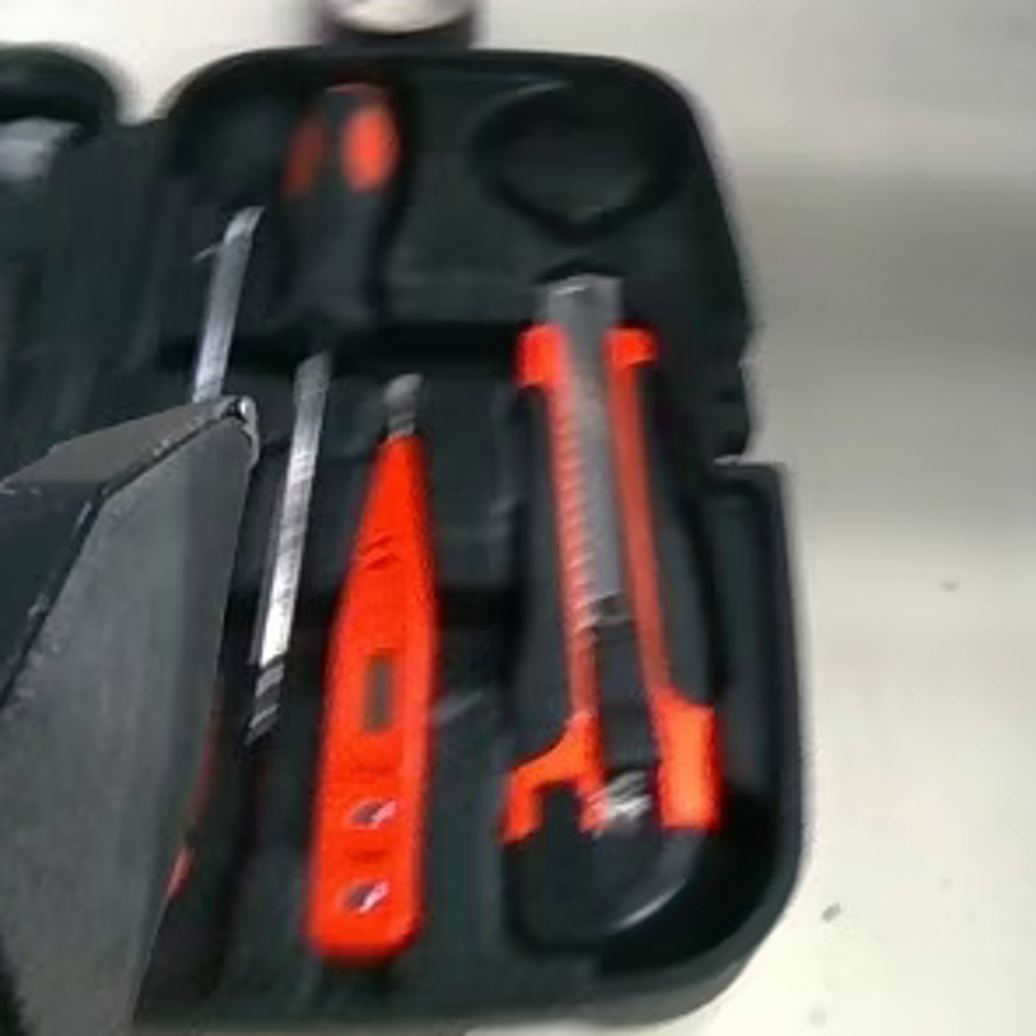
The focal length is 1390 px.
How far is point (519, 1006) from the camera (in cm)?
21.4
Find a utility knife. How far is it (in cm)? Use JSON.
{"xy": [607, 589], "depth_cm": 26.8}
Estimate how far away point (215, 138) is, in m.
0.35
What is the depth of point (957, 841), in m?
0.26
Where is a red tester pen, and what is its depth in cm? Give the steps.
Location: (365, 691)
Opposite edges: (330, 666), (438, 674)
Span in pixels = sqrt((438 - 330)^2 + (674 - 666)^2) = 108 px
True span ≈ 2.0 cm
Depth = focal length * true span / span in pixels = 1390 * 2.0 / 108 = 25.7 cm
